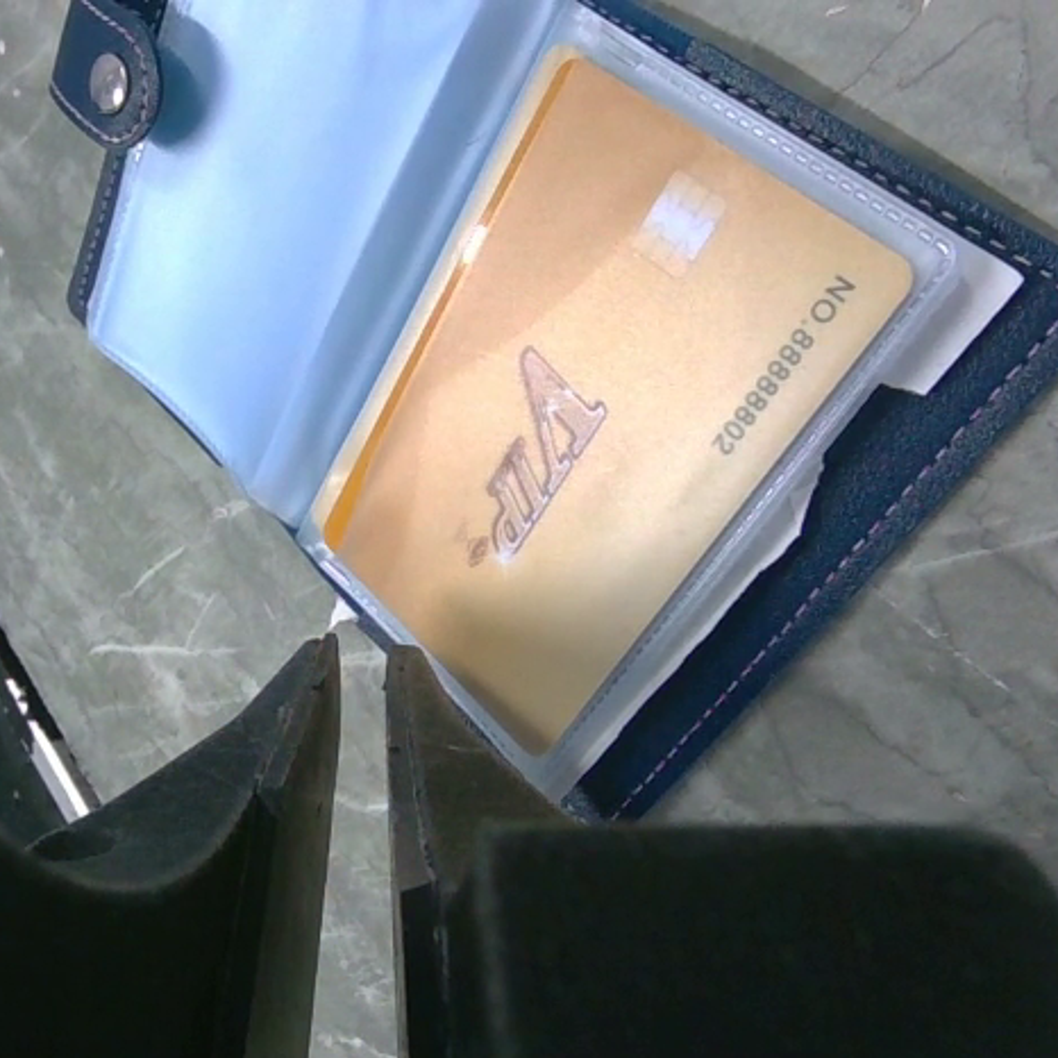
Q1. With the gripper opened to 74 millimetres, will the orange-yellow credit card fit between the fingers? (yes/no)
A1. yes

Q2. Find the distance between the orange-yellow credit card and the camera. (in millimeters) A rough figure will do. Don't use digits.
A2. one hundred twenty-seven millimetres

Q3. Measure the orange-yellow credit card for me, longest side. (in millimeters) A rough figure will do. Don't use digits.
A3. eighty-five millimetres

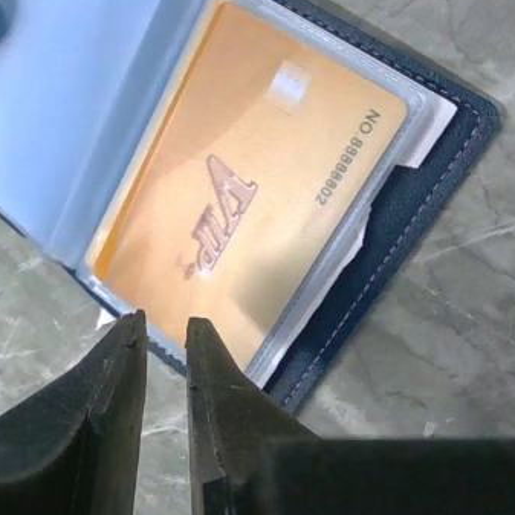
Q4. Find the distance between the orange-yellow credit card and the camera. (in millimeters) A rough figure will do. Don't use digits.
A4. one hundred sixty-two millimetres

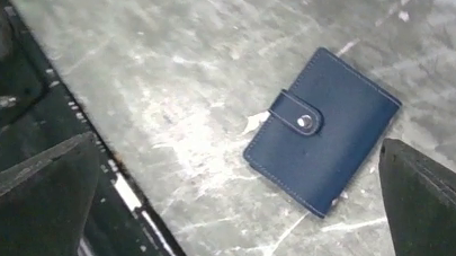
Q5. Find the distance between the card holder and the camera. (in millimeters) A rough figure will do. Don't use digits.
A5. three hundred sixty-five millimetres

